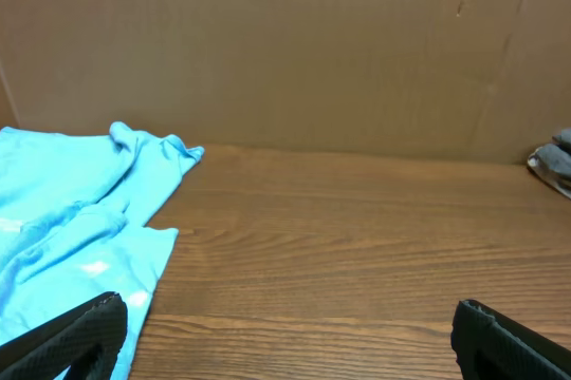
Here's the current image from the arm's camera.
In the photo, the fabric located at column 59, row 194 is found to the left of the gripper.
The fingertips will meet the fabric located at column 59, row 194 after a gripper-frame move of 27.8 cm to the left, 11.1 cm down and 29.2 cm forward.
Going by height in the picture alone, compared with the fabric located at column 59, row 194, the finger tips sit lower.
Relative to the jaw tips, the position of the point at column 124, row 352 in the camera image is lower.
